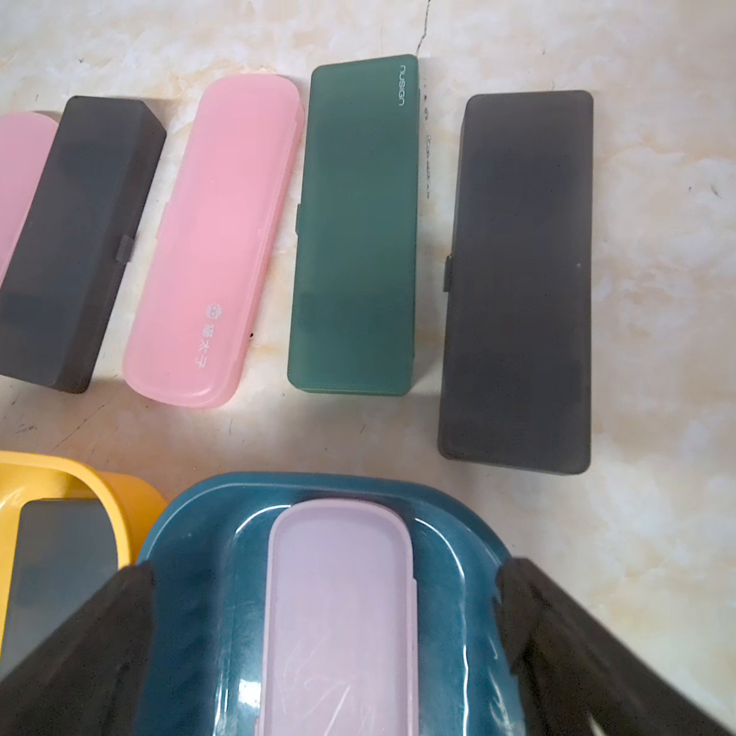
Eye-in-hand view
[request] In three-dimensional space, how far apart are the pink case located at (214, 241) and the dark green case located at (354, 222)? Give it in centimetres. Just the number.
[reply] 9.4
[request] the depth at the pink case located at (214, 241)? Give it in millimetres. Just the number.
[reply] 274
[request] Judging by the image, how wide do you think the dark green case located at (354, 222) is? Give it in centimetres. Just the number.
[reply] 7.4
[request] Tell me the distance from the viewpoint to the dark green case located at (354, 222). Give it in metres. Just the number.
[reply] 0.250
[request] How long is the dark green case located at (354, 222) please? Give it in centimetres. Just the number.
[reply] 20.5
